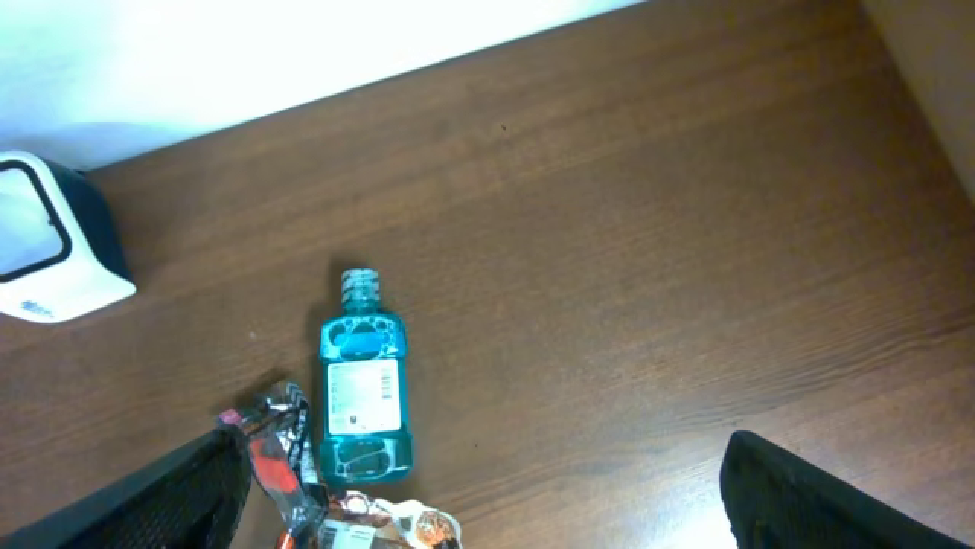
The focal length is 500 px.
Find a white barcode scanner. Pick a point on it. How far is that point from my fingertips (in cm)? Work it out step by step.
Where the fingertips would meet: at (482, 454), depth ≈ 9.5 cm
White barcode scanner: at (66, 276), depth ≈ 39.8 cm
Forward = object depth − fingertip depth = 39.8 − 9.5 = 30.3 cm
Right of the fingertips ≈ -33.9 cm
Down from the fingertips ≈ -3.2 cm
Straight-line distance = √(forward² + right² + down²) = √(30.3² + (-33.9)² + (-3.2)²) = 45.6 cm
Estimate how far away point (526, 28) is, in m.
0.502
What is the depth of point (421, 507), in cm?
39.7
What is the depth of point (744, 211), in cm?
47.6
